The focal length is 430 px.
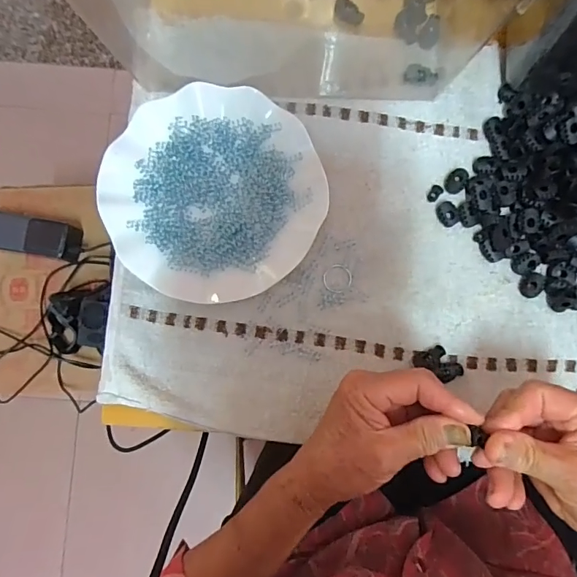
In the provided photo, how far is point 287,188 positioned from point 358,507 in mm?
298

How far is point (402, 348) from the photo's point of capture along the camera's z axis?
1.226 feet

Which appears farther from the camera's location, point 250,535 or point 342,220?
point 342,220

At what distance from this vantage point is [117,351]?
0.371 metres

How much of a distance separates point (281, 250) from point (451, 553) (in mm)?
293

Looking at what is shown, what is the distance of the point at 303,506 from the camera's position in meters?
0.305

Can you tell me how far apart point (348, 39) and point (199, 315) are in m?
0.284

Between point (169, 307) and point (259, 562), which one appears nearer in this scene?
point (259, 562)

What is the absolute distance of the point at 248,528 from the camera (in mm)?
311

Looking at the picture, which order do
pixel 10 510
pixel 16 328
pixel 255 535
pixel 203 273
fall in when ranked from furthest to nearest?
pixel 10 510 → pixel 16 328 → pixel 203 273 → pixel 255 535

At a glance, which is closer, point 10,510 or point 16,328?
point 16,328

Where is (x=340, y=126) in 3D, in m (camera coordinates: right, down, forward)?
(0.047, -0.146, 0.389)

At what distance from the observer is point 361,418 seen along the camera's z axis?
0.288 metres

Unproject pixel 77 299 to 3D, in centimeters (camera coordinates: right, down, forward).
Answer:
(-29.5, 1.5, 60.2)

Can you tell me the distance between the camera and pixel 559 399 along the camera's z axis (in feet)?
0.918

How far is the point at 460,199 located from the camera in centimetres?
38.0

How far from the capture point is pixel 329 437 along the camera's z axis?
292mm

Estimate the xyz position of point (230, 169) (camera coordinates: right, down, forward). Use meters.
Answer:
(-0.051, -0.105, 0.380)

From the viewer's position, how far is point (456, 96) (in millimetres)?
390

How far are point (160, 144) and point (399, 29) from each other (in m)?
0.240

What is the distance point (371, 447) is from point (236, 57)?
35.1 cm

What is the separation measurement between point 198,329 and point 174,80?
8.63 inches

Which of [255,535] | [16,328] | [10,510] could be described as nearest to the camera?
[255,535]
